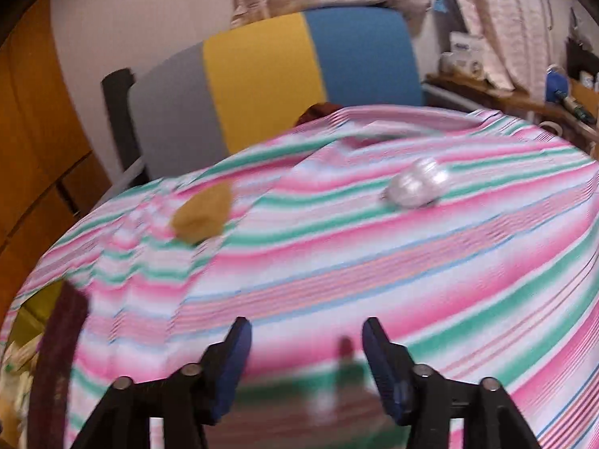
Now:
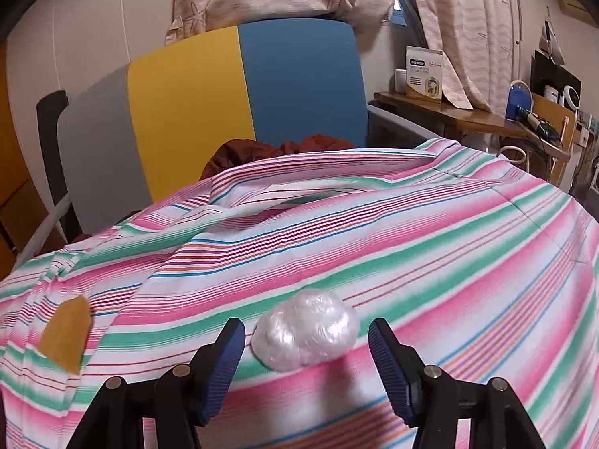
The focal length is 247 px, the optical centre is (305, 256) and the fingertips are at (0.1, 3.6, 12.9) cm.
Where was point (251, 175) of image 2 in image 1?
[357, 115]
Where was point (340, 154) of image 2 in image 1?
[414, 110]
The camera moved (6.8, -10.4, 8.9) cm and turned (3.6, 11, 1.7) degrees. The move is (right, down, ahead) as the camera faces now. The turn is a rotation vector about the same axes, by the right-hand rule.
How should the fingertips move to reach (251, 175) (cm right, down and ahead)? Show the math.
Same point in image 1: (357, 115)
Lens distortion: too large to triangulate
Depth: about 25.0 cm
Right of the camera: about -5.8 cm
Down from the camera: about -8.6 cm
Offset = (right, down, depth) - fingertips = (-5.8, -8.6, 25.0) - (0.1, 3.6, 12.9) = (-5.9, -12.2, 12.1) cm
Between the fingers? no
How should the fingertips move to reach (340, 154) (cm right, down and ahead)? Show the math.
Same point in image 1: (414, 110)
Lens distortion: too large to triangulate
Depth: about 30.0 cm
Right of the camera: about 4.6 cm
Down from the camera: about -13.2 cm
Offset = (right, down, depth) - fingertips = (4.6, -13.2, 30.0) - (0.1, 3.6, 12.9) = (4.5, -16.8, 17.1) cm
Between the fingers? no
